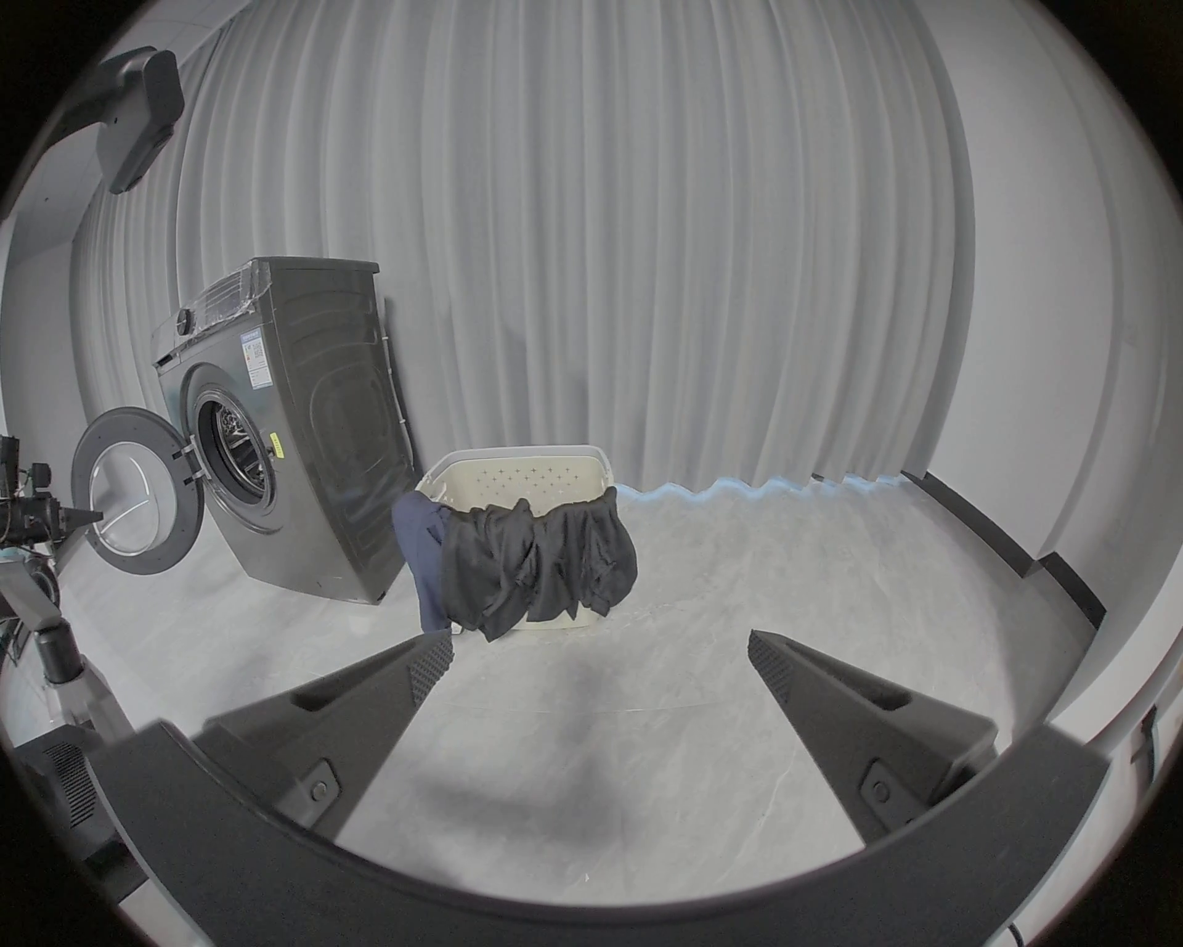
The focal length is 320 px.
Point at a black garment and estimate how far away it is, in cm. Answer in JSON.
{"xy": [515, 563], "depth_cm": 51.7}
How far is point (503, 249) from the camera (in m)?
0.826
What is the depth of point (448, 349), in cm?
96.9
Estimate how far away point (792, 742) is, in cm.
42.7
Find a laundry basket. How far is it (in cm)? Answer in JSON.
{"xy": [552, 478], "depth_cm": 77.1}
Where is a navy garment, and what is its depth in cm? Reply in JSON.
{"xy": [421, 521], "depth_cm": 49.4}
